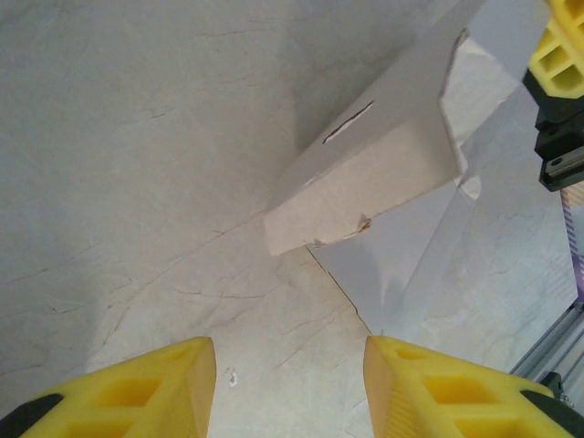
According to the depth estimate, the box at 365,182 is 13.2 cm from the camera.
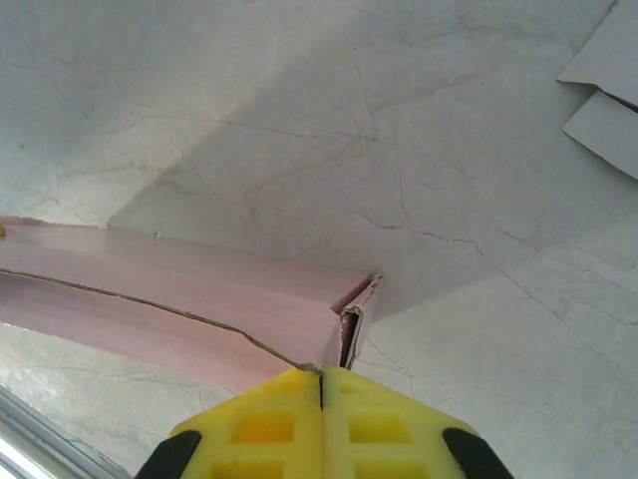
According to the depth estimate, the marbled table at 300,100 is 24.7 cm from the camera.
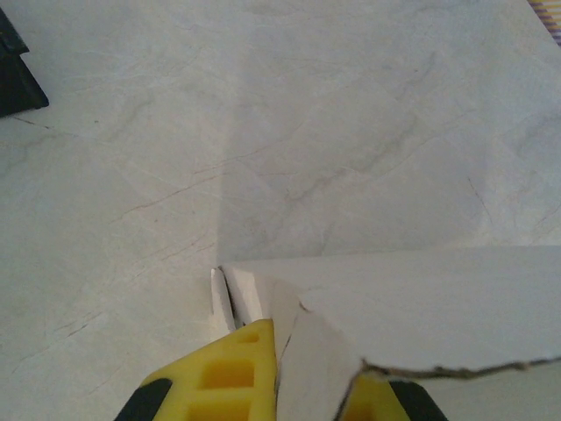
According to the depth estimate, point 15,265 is 16.0 cm from the camera.
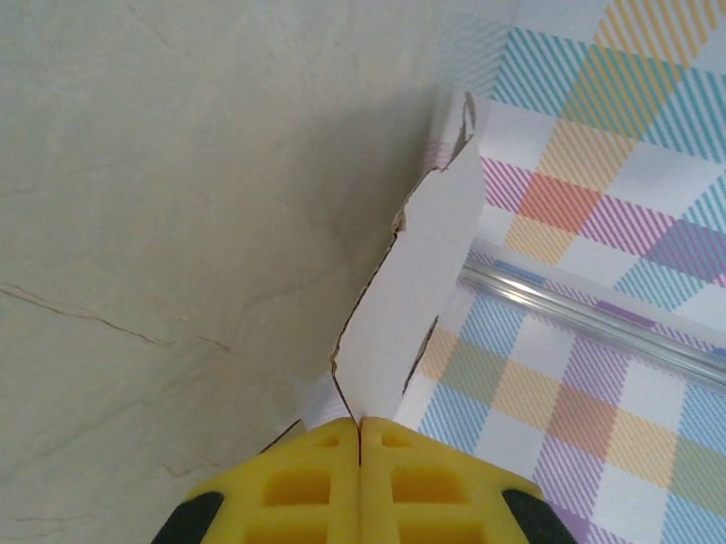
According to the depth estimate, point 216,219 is 12.4 cm from the camera.
